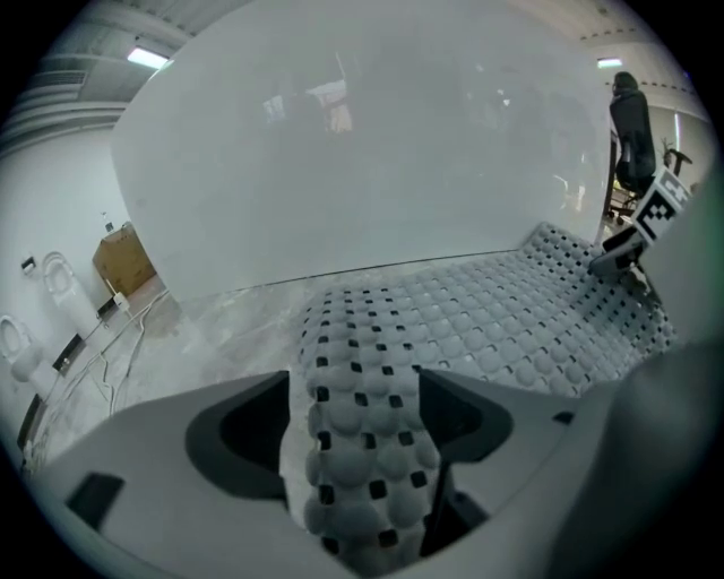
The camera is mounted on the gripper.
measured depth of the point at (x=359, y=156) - 0.239 meters
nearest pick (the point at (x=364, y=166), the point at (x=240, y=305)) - The point at (x=364, y=166)
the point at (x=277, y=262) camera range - 0.345 meters
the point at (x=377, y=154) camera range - 0.235 meters
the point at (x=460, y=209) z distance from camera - 0.284 meters
